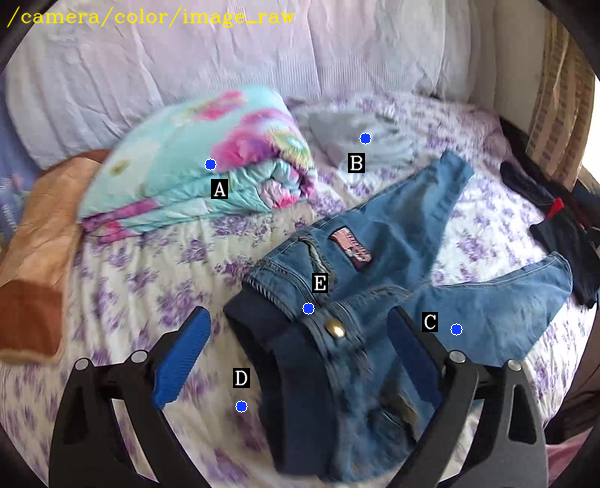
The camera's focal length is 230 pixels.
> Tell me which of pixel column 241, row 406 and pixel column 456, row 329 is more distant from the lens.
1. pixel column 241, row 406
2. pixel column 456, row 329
2
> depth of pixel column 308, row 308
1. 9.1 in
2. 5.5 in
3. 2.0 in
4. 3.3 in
1
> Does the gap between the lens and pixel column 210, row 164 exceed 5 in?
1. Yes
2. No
1
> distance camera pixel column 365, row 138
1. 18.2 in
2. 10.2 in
1
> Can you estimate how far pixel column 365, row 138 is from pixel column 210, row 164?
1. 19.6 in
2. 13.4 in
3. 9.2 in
2
